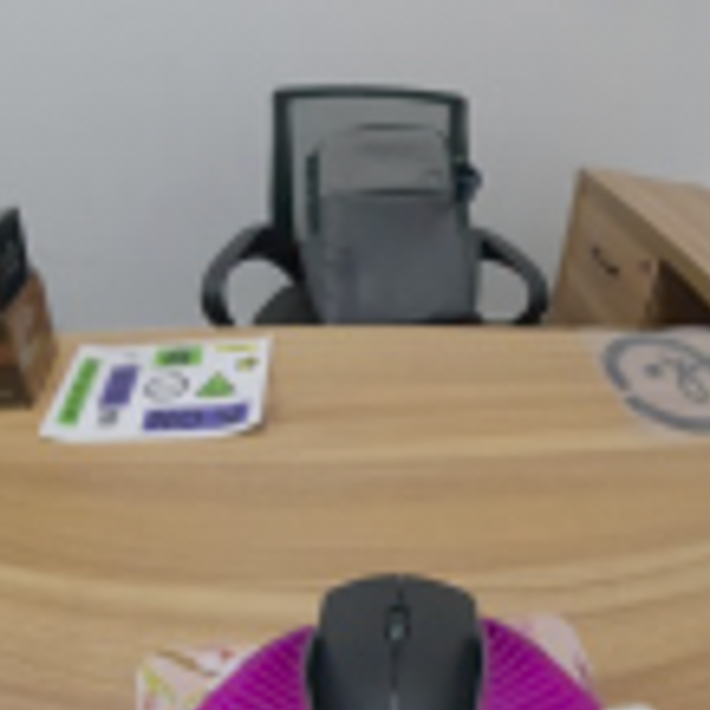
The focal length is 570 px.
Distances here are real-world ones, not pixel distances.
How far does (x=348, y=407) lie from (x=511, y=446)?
13.6cm

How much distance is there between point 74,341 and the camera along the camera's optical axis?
548 millimetres

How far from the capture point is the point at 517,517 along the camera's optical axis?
374mm

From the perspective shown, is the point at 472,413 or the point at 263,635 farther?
the point at 472,413

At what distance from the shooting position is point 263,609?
0.31 m

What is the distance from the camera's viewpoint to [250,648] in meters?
0.29

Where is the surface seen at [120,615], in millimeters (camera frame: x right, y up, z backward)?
(-146, -153, -299)

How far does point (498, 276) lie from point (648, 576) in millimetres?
1482

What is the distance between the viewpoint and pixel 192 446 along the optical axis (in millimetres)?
426

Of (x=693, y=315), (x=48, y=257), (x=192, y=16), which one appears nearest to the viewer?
(x=693, y=315)

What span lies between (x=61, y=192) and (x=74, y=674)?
161.5 cm

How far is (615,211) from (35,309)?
1.07 meters

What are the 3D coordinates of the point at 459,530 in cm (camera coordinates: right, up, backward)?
(6.9, -11.7, -36.5)

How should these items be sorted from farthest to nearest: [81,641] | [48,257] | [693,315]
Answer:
[48,257]
[693,315]
[81,641]

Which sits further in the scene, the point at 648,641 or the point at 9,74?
the point at 9,74

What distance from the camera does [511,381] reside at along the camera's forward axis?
1.662ft

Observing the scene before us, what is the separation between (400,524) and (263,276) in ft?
4.75

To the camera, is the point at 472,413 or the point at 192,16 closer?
the point at 472,413

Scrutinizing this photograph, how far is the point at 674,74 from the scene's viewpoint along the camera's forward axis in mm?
1375

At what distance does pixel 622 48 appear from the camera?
1.35 metres

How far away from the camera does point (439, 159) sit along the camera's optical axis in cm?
108.8

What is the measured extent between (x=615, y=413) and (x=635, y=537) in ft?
0.47

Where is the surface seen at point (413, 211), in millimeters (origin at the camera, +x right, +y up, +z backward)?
(109, 279, -1077)
